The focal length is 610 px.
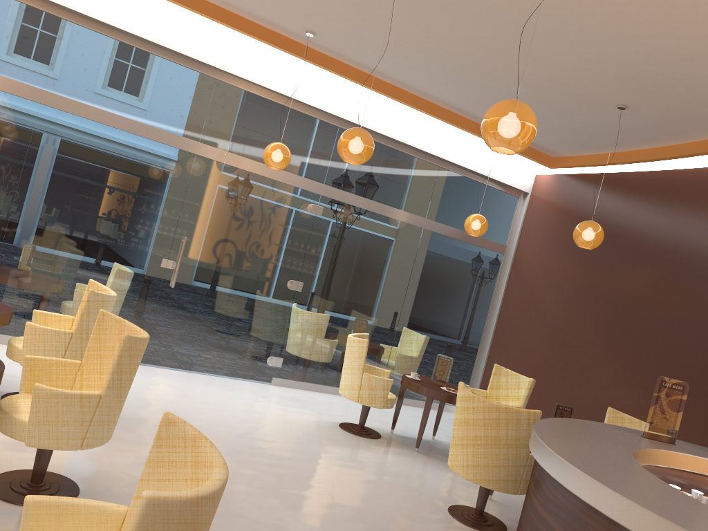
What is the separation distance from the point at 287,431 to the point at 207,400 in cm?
95

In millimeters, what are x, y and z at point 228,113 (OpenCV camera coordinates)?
(-1465, -1772, 7160)

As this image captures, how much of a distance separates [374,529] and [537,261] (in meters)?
5.67

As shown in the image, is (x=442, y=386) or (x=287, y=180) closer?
(x=442, y=386)

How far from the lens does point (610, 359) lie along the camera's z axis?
740 centimetres

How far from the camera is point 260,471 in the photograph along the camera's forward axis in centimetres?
469

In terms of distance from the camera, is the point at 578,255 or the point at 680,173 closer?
the point at 680,173

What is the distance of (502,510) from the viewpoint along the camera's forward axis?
527cm

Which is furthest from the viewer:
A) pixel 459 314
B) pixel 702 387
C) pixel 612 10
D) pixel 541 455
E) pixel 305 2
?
pixel 459 314

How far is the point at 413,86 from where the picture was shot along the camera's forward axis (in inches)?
290

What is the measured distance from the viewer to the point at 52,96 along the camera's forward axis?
6.30 m

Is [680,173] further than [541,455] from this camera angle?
Yes

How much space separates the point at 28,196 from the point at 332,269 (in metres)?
3.60

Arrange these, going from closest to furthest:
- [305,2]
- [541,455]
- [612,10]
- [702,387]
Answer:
1. [541,455]
2. [612,10]
3. [305,2]
4. [702,387]

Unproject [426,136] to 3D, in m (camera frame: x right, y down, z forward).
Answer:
(0.98, -1.76, 8.35)

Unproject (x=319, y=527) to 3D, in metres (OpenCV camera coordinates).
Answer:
(-0.22, 1.70, 3.97)

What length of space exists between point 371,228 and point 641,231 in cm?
335

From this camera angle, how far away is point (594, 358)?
762cm

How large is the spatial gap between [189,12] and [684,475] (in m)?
6.16

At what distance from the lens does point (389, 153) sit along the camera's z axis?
8.21 meters

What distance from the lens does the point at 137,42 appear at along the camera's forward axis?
260 inches

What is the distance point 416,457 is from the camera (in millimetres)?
6230

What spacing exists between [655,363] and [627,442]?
3669mm
